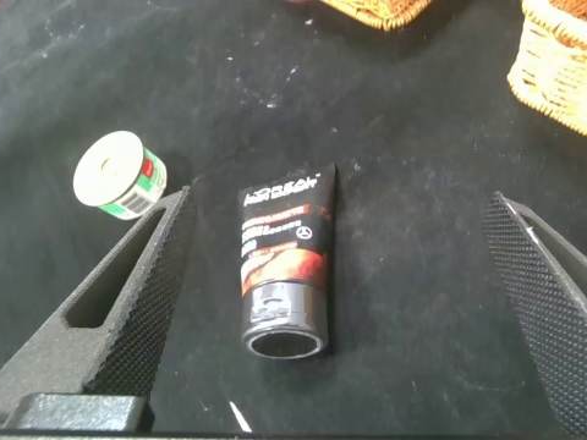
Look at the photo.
Prompt: width of the tube located at (x=286, y=205) in centimetres?
Response: 5.1 cm

Prompt: Range to the tube located at (x=286, y=205) in centimetres?
Response: 26.2 cm

